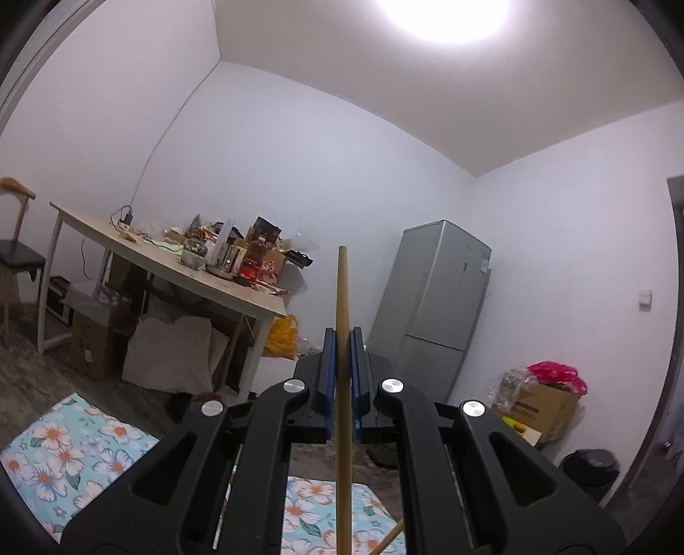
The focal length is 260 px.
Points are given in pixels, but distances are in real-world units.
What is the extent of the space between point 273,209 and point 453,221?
1816 mm

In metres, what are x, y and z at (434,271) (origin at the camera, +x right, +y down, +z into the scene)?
(0.645, 0.000, 1.793)

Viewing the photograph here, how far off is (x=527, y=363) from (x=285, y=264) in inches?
78.61

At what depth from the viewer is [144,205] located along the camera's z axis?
1783 mm

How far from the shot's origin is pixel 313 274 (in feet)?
7.22

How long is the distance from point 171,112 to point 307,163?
149.5 centimetres

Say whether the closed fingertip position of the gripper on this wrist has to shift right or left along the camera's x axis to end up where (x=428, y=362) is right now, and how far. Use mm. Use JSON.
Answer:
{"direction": "right", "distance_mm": 626}

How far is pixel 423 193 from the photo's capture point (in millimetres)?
2492

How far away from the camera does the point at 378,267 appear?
2.34 m

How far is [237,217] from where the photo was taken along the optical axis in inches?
79.52

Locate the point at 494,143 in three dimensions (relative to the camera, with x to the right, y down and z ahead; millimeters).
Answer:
(1514, -1285, 2088)

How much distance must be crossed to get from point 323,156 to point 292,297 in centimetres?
128.7

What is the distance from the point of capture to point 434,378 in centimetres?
181.1

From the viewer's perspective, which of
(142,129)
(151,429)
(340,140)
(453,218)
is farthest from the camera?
(453,218)

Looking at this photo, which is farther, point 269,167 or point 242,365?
point 269,167

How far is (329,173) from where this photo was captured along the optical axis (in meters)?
2.24

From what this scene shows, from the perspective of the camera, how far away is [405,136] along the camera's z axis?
248.4 centimetres

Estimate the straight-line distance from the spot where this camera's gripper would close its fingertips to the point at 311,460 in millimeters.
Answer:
1322

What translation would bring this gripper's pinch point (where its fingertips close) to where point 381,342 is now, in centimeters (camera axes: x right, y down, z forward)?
(30.3, 53.3, 190.9)

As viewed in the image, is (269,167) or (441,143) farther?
(441,143)

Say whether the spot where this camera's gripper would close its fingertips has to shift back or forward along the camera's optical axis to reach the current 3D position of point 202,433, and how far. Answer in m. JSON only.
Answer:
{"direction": "back", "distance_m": 0.077}

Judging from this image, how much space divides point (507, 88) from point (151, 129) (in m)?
3.03

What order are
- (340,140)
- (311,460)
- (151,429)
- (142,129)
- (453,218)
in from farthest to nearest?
(453,218)
(340,140)
(142,129)
(311,460)
(151,429)

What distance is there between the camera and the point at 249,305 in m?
0.82

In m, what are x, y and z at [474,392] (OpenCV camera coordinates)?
(1.028, 0.946, 1.714)

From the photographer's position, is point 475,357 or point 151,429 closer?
point 151,429

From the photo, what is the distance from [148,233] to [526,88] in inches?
112.78
